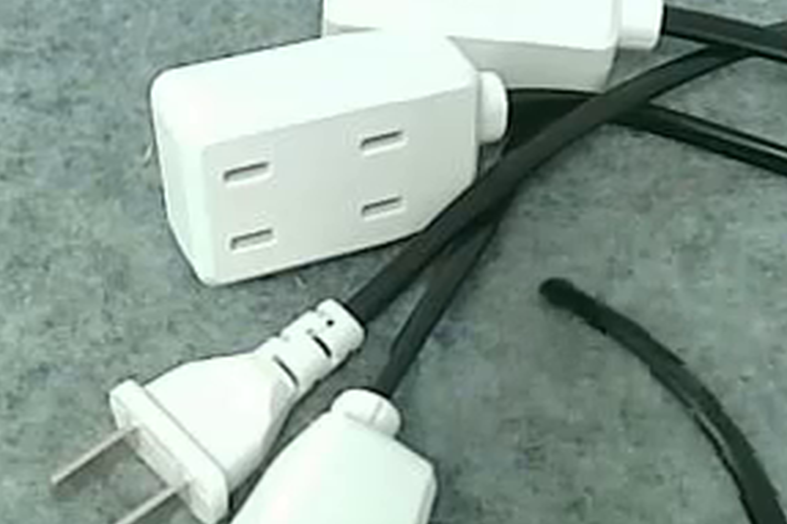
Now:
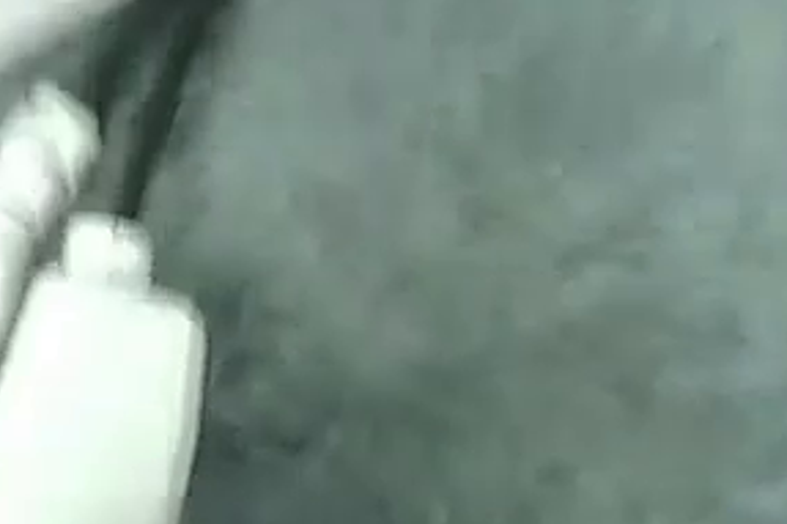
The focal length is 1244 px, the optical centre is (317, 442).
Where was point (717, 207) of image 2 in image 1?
out of view
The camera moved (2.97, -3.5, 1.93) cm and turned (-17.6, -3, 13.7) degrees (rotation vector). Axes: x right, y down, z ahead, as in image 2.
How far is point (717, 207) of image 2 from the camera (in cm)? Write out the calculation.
In image 1: out of view, so can't triangulate
Estimated depth: about 14.9 cm
